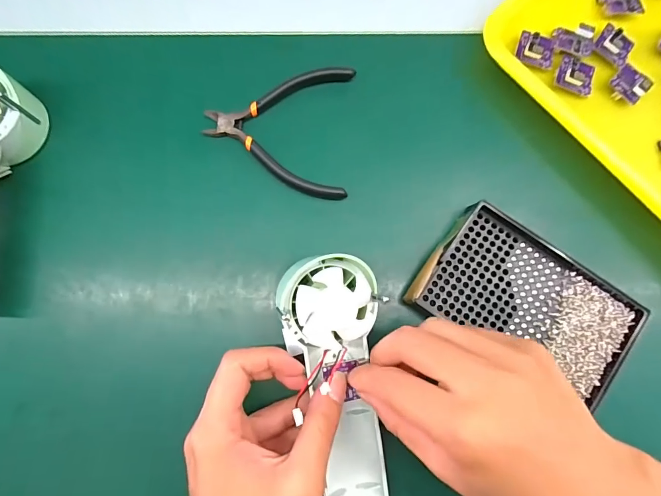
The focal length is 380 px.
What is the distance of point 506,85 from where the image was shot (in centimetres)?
29.4

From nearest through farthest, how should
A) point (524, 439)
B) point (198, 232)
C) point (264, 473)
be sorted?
point (524, 439) < point (264, 473) < point (198, 232)

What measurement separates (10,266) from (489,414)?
0.339 m

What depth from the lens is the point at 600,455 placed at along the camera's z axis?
186 mm

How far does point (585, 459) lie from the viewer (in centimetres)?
18.0

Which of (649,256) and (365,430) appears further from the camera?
(649,256)

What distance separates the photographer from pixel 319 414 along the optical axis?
0.720 ft

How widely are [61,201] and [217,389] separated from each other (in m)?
0.193

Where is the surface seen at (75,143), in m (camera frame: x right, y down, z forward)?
(-0.194, -0.079, 0.282)

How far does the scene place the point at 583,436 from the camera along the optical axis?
7.38 inches

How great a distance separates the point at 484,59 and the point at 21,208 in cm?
37.0

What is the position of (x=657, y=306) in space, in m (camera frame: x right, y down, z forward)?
(0.238, 0.043, 0.289)

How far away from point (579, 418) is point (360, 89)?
10.10 inches

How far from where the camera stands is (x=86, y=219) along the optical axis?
28.0 cm

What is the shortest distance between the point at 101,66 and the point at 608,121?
0.391m

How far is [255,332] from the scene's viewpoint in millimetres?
272

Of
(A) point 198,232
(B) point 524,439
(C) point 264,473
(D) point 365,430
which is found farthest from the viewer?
(A) point 198,232

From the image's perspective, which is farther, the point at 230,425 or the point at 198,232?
the point at 198,232

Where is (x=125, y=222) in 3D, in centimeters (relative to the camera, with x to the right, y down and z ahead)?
(-15.5, -1.9, 28.2)

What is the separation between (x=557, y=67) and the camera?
0.306m

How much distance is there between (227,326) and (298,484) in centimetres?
11.8

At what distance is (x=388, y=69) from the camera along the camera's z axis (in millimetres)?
302

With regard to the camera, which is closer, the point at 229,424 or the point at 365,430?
the point at 229,424
